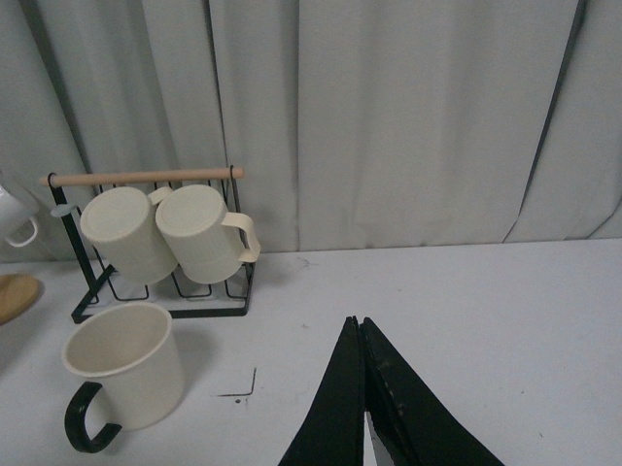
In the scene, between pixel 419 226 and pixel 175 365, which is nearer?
pixel 175 365

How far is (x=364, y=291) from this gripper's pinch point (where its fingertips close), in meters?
0.450

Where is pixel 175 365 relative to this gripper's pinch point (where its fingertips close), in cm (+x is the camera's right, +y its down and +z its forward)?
(-13.8, 10.0, 26.8)

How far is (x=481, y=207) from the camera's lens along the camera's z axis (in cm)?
58.3

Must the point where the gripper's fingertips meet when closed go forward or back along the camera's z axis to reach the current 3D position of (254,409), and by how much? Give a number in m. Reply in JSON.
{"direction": "forward", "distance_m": 0.280}

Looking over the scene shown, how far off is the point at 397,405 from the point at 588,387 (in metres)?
0.441

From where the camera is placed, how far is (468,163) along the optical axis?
0.532 metres

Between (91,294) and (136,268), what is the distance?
0.137 metres

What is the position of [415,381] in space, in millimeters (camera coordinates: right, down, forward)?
(20, 28, 74)

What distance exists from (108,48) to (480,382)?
539 mm

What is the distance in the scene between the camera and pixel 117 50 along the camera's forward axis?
42.6 cm

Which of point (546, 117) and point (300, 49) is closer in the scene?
point (300, 49)

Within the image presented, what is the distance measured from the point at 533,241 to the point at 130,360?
62.1 centimetres

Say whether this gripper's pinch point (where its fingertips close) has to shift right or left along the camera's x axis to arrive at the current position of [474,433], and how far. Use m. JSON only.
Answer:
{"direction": "right", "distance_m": 0.142}

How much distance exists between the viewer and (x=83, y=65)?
438mm

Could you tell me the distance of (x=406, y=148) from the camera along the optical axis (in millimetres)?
514

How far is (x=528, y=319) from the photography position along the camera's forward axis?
1.595ft

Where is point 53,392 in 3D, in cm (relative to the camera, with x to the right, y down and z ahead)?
(-27.1, 16.3, 40.3)

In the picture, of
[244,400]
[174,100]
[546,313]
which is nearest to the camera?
[244,400]

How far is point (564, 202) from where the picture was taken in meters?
0.582

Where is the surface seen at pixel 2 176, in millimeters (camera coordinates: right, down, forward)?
(-388, -77, 481)

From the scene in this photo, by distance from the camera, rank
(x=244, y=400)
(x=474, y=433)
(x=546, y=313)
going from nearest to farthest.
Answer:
1. (x=474, y=433)
2. (x=244, y=400)
3. (x=546, y=313)

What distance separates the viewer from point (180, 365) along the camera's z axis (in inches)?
15.11

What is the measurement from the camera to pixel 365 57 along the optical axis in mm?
439

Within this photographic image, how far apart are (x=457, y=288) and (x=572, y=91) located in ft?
0.945

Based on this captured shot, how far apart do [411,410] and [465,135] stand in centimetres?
50.4

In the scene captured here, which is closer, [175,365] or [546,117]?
[175,365]
